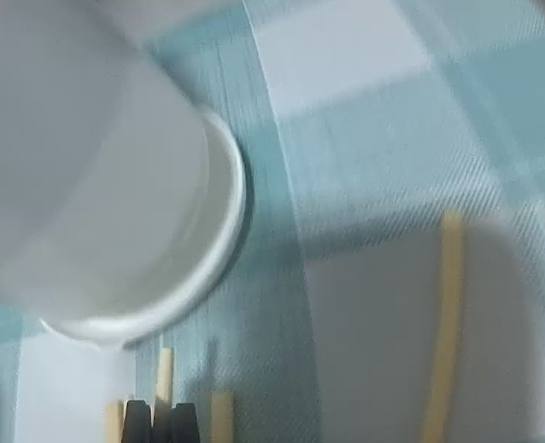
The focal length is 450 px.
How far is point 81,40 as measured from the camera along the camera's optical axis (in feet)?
0.341

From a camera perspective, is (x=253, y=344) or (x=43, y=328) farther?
(x=43, y=328)

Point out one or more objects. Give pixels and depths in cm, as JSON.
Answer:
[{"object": "holder", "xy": [32, 141], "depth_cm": 9.4}]

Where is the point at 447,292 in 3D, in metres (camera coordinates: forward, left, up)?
(0.132, -0.055, -0.019)

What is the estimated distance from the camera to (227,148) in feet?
0.573

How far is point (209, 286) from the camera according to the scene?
160 mm

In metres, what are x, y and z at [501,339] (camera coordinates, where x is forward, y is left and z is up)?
(0.119, -0.069, -0.031)

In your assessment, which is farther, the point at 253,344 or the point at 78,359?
the point at 78,359

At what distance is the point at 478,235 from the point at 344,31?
116 millimetres

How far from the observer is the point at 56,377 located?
6.73 inches

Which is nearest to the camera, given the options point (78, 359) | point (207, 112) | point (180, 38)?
point (78, 359)

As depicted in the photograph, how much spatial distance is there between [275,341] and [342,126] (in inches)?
3.40

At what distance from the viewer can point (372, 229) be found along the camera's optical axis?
5.93 inches

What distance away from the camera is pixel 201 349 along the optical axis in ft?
0.502

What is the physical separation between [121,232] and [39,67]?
0.200ft

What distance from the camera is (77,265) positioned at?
13.1 cm

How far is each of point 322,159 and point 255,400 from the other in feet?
0.297

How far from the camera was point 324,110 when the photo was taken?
0.598 ft
